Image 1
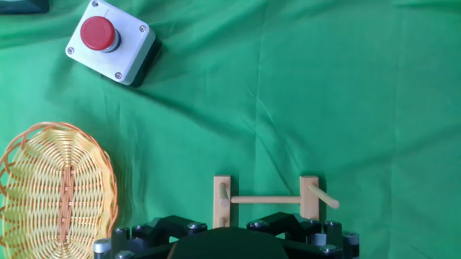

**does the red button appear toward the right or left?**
left

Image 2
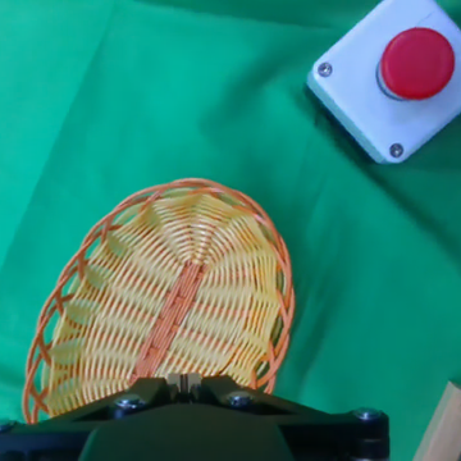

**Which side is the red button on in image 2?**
right

